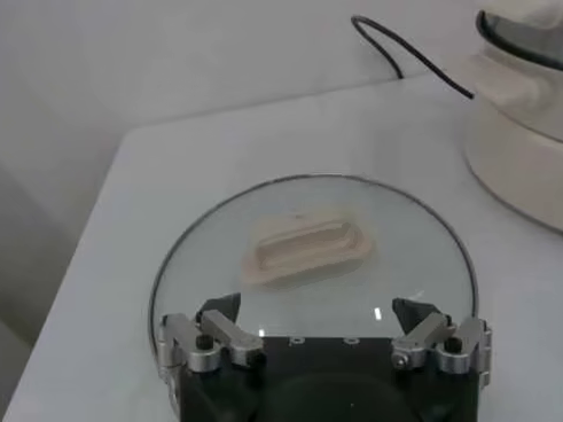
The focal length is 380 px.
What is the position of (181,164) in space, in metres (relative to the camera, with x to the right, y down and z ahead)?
(-0.134, -0.062, 0.515)

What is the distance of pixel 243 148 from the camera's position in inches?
20.47

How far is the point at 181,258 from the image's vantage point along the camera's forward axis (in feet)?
1.243

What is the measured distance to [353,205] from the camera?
1.291 ft

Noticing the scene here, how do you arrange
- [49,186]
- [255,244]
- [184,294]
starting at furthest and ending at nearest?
[49,186] → [184,294] → [255,244]

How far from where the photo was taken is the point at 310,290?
325 millimetres

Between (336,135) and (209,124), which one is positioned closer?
(336,135)

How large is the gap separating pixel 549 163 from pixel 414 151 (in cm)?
16.7

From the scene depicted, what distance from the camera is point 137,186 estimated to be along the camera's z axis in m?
0.493

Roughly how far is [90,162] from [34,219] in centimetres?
17.6

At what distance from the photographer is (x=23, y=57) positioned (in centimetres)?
53.8

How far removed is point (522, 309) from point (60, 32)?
631 mm

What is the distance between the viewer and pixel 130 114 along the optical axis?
60.4 centimetres

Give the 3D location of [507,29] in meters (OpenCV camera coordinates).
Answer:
(0.188, -0.151, 0.304)

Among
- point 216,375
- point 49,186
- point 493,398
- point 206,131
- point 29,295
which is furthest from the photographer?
point 29,295

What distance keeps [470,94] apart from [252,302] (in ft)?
1.354

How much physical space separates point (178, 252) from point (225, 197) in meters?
0.093

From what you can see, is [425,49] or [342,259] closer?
[342,259]

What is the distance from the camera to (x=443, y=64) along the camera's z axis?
0.603 meters

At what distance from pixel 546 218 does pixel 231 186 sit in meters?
0.331

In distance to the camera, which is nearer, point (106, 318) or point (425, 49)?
point (106, 318)

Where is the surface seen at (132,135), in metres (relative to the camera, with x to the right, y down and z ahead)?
(-0.231, -0.116, 0.595)

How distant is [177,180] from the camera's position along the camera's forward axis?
490 mm
